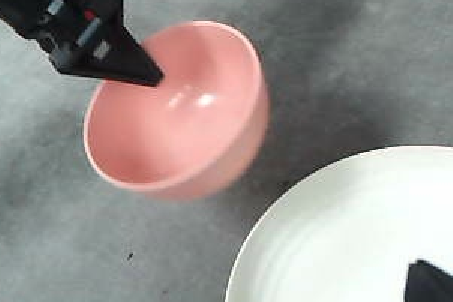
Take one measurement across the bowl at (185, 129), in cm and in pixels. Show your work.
Physical size: about 11.9 cm
Edges: (114, 184), (254, 48)
Size in the image = sqrt((254 - 114)^2 + (184 - 48)^2) = 195 px
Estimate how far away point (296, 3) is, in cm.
57.3
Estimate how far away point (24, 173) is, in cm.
58.9
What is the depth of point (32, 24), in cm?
38.5
